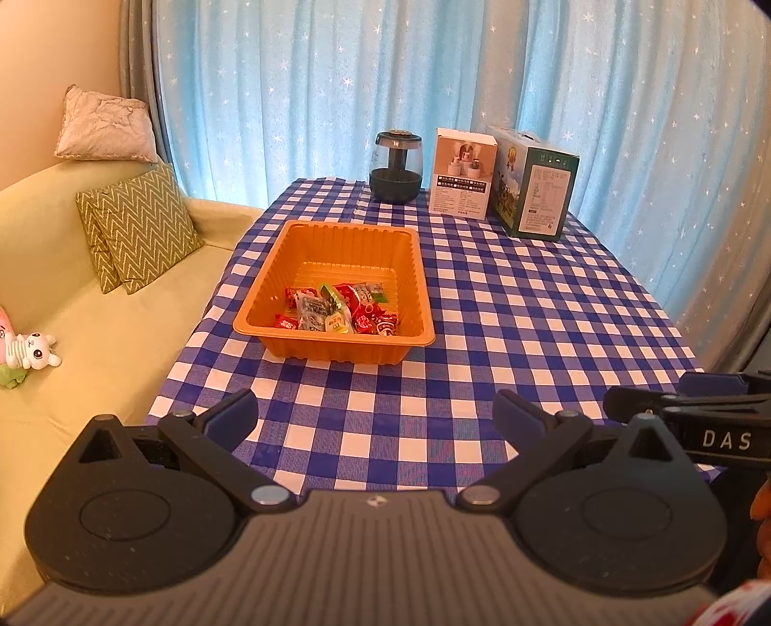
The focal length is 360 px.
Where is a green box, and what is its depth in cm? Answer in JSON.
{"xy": [535, 193], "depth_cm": 66.9}
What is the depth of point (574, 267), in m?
0.648
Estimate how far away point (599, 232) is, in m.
0.985
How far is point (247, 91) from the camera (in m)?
1.074
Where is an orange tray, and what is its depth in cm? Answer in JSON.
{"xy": [338, 354], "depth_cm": 40.9}
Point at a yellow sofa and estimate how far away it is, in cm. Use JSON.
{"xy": [73, 385], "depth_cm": 69.1}
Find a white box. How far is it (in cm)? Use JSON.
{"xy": [463, 174], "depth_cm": 74.1}
